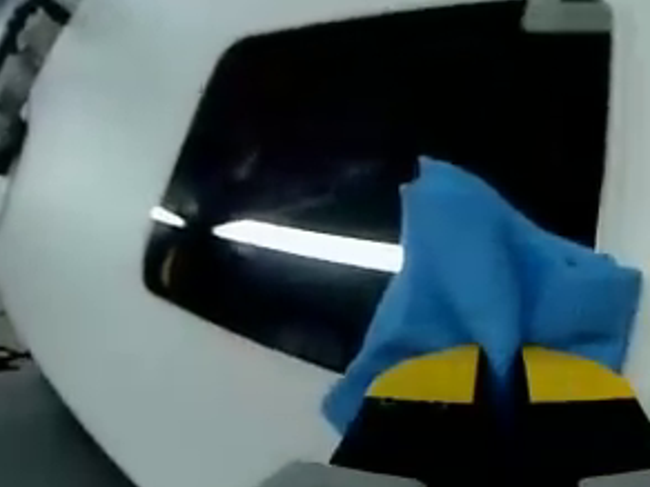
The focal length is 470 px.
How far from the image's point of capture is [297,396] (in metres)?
0.175

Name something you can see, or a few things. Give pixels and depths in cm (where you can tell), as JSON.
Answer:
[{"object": "blue cloth", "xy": [484, 276], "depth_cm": 11.5}, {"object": "mirror", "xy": [386, 130]}]

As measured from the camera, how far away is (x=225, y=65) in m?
0.270

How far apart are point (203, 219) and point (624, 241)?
0.186 meters

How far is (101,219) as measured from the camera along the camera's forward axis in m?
0.318

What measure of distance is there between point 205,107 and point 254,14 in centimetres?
7.4

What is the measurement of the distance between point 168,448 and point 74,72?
1.610 ft

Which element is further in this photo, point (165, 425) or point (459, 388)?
point (165, 425)

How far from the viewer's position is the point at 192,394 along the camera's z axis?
0.210 meters

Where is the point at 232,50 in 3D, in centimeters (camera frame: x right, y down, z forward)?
(-6.3, -11.4, 27.1)

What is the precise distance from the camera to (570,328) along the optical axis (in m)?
0.100

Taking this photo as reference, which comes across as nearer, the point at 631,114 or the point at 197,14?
the point at 631,114

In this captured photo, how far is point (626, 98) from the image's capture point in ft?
0.414

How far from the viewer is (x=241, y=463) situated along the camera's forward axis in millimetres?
183

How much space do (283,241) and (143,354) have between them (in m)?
0.118

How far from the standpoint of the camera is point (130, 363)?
9.79 inches

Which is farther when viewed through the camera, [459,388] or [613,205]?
[613,205]

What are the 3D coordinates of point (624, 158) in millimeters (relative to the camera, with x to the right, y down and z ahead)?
(92, -24, 122)
